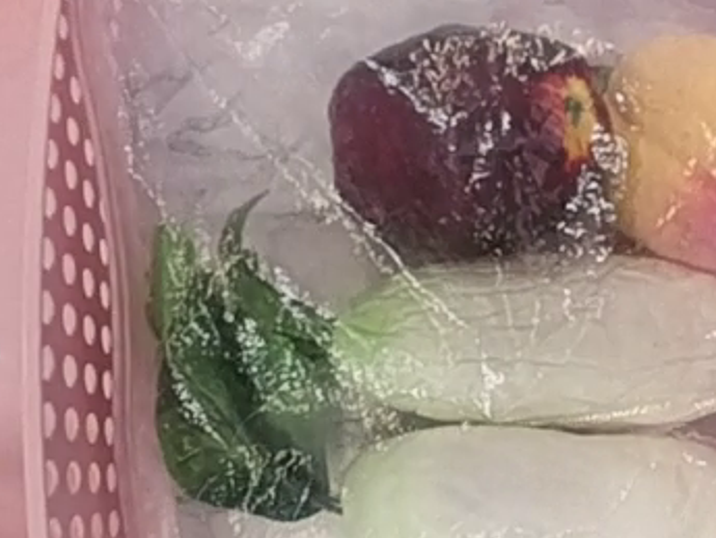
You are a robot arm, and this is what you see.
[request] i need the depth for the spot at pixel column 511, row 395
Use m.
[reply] 0.187 m
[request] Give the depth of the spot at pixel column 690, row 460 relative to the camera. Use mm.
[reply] 181 mm
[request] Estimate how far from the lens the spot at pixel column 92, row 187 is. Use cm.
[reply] 20.7 cm
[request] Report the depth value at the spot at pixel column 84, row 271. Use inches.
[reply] 7.7 in
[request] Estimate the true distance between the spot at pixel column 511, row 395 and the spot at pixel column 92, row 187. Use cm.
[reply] 13.7 cm
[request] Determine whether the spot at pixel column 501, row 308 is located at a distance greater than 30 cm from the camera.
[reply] nope
